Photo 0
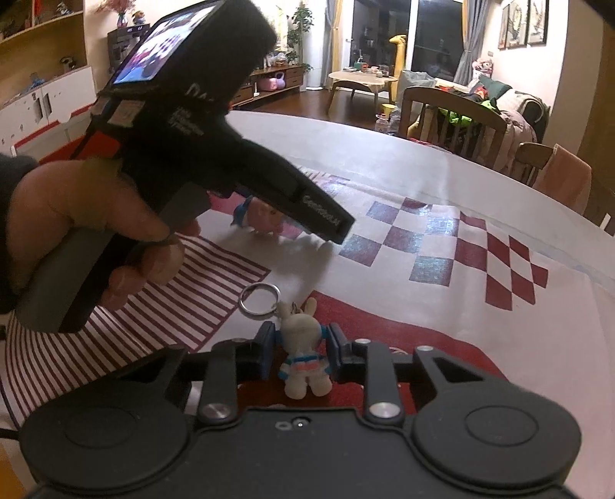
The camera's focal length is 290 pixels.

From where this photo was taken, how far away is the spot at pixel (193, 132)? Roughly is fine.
109 millimetres
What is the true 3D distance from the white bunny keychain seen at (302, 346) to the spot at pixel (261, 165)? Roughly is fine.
86 millimetres
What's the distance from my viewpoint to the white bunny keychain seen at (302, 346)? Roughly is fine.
132 millimetres
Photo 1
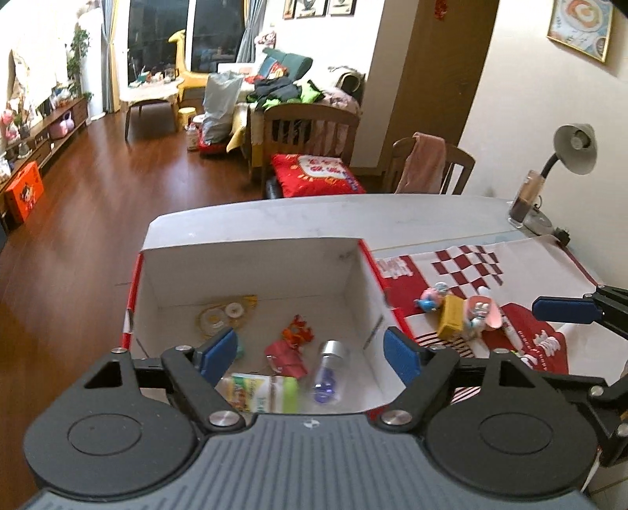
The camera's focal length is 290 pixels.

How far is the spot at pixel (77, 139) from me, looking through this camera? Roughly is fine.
2494 millimetres
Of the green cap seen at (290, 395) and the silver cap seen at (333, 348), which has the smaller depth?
the green cap
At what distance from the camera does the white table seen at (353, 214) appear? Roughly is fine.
605 millimetres
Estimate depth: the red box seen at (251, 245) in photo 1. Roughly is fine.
341 millimetres
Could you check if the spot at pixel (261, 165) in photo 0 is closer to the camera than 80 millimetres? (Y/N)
N
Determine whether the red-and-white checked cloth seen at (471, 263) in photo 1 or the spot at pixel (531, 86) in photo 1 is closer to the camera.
the red-and-white checked cloth seen at (471, 263) in photo 1
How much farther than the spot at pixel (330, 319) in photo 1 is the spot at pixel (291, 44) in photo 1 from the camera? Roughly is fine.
2578 millimetres
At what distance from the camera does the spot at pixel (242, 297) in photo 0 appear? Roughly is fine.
197 millimetres
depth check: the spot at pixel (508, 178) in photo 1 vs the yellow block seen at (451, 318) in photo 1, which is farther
the spot at pixel (508, 178) in photo 1
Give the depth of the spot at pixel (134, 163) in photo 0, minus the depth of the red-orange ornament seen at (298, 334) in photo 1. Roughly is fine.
-249 millimetres
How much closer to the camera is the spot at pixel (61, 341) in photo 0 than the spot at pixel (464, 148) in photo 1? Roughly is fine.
1066 millimetres
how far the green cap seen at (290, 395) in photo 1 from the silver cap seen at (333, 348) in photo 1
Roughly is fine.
78 millimetres
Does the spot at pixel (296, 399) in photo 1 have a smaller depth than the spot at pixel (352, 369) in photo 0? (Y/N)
N
